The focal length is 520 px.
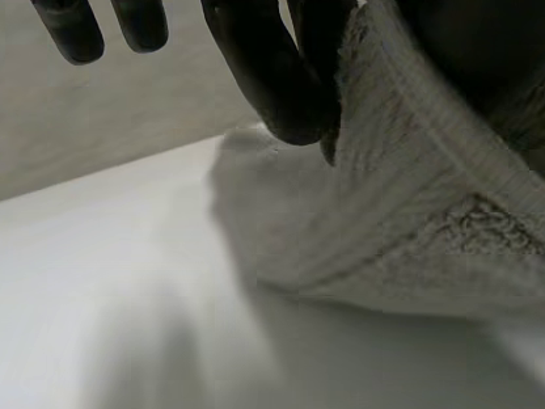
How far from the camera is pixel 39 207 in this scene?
54.9cm

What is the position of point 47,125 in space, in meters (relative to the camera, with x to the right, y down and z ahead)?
(-0.262, -0.093, 0.611)

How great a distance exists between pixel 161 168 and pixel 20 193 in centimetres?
18.0

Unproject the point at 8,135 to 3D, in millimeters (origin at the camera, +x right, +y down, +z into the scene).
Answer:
(-302, -79, 602)

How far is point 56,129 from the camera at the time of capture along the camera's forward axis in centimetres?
61.5

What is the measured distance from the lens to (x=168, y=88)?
64.0cm

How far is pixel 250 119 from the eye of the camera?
26.88 inches

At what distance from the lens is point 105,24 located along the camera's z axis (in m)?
0.599

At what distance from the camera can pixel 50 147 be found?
61.9 centimetres

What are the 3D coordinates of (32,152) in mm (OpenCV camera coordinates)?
(-281, -61, 614)

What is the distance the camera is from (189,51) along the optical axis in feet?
2.088

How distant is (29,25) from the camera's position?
578 millimetres

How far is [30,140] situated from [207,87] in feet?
0.713

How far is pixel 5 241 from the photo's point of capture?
1.523 feet

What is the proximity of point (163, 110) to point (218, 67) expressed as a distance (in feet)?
0.289
